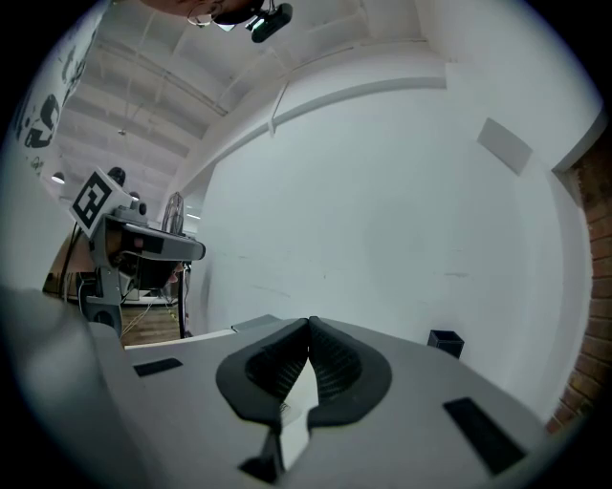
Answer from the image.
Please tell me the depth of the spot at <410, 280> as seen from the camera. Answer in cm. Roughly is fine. 46
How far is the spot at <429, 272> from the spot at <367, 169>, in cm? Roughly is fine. 52
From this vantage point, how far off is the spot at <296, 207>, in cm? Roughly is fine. 79
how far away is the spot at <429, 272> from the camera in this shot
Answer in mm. 425
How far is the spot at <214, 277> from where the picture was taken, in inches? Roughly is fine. 46
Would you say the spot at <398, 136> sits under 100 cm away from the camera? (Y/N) Y
